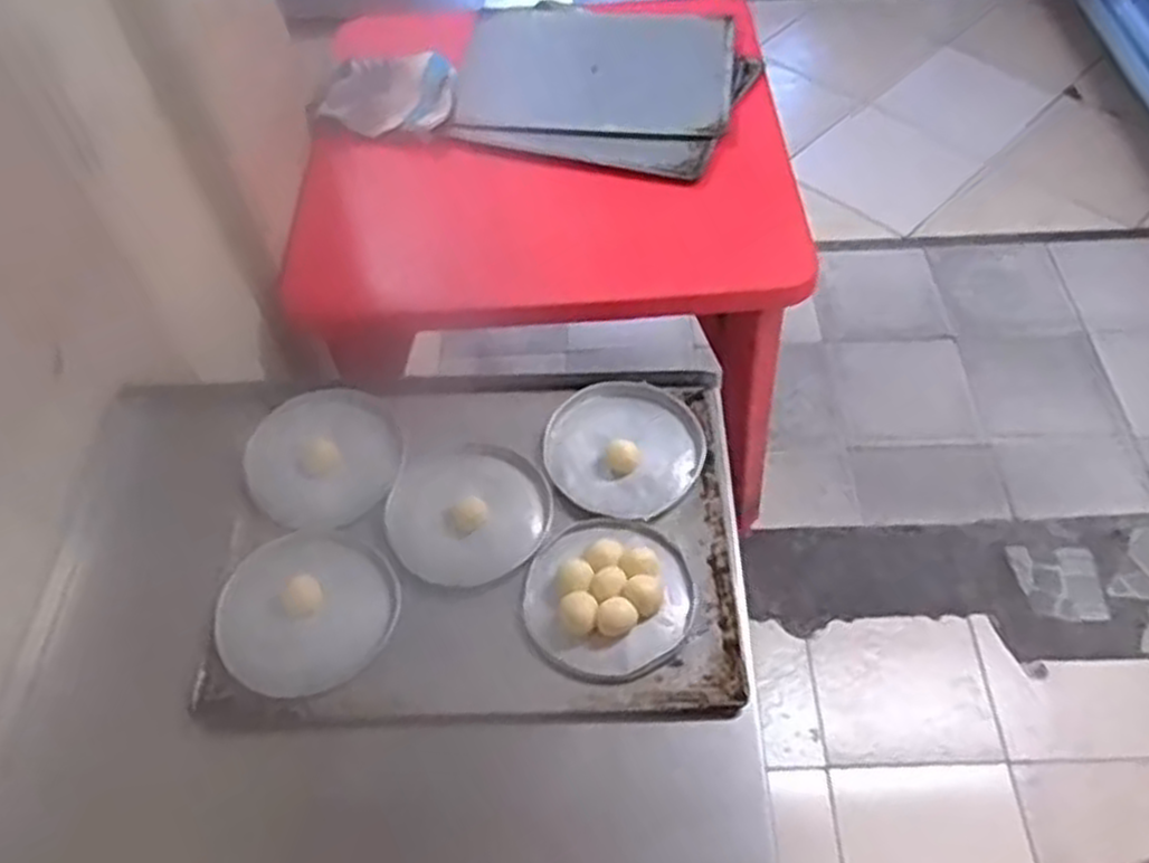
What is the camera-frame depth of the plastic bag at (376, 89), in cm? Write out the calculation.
Edges: (313, 109), (453, 94)
Real size across the line of sight ≈ 22.4 cm
Size in the image = sqrt((453 - 313)^2 + (109 - 94)^2) = 141 px
Focal length ≈ 900 px
Distance = focal length * real size / size in the image = 900 * 22.4 / 141 = 143.0 cm
